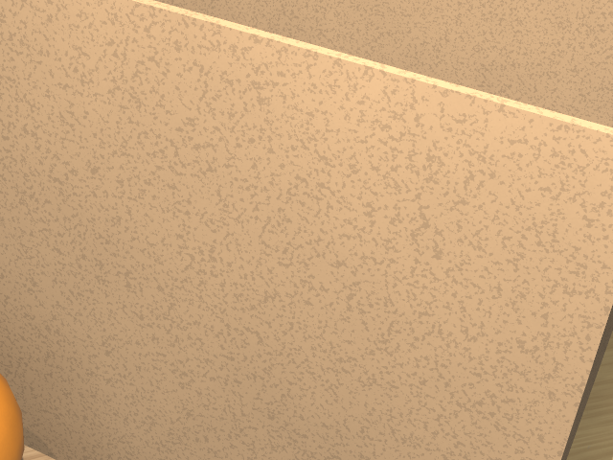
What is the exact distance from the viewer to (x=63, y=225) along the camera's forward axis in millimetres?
356

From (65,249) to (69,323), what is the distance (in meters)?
0.035

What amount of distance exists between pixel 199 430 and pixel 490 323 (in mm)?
137

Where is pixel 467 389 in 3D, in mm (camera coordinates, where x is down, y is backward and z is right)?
(50, -308, 51)

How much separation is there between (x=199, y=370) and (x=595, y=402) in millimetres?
234

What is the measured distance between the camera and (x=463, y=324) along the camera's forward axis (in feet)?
0.973

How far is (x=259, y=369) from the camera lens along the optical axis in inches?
13.60

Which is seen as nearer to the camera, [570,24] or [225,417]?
[225,417]

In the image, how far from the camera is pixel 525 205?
10.57 inches

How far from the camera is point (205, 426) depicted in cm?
37.3

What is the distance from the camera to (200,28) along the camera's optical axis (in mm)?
289

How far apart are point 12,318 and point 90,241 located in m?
0.066

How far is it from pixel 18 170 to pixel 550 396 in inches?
7.89

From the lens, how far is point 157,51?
30.0 cm

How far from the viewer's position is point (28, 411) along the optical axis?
0.421 m

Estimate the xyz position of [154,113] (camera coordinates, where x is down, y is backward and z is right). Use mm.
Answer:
(-37, -312, -49)

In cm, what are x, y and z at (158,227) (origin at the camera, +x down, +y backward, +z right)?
(-0.1, -33.5, -5.1)

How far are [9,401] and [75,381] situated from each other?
2.8cm

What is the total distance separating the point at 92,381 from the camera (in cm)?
39.1
